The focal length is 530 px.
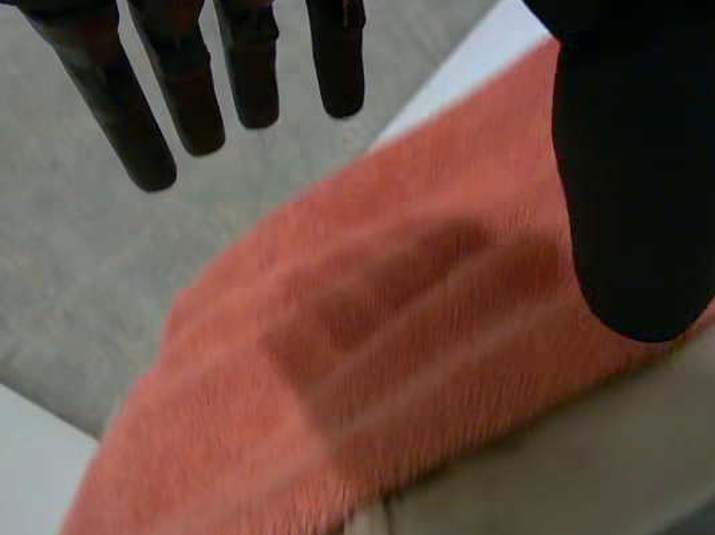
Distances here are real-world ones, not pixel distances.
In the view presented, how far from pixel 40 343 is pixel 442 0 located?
56.6 cm

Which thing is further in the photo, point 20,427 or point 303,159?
point 303,159

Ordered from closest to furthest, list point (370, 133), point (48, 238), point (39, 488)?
point (39, 488) < point (48, 238) < point (370, 133)

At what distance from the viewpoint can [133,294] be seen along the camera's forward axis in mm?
537

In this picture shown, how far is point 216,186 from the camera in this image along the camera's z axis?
0.546m

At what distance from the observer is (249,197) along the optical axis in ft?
1.839

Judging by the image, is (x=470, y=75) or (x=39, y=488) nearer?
(x=39, y=488)

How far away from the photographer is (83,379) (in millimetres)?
535

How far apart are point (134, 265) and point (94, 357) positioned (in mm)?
105

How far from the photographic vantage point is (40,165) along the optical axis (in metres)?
0.485

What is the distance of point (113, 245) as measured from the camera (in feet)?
1.710

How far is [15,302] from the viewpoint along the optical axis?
19.65 inches

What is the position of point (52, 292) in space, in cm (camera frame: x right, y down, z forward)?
(-30.2, 2.4, 50.9)

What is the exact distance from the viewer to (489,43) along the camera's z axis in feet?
1.718

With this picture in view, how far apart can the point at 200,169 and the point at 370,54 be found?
0.737 ft

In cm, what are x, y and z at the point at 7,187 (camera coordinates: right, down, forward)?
(-32.7, -7.5, 47.9)

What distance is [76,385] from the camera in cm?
53.4

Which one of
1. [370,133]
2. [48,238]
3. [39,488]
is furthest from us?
[370,133]

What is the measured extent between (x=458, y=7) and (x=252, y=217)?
0.337 m

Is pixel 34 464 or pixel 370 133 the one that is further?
pixel 370 133

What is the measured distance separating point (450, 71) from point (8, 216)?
18.29 inches

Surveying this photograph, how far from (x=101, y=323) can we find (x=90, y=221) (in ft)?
0.344

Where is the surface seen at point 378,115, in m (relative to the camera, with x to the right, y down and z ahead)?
(0.023, -0.172, 0.594)
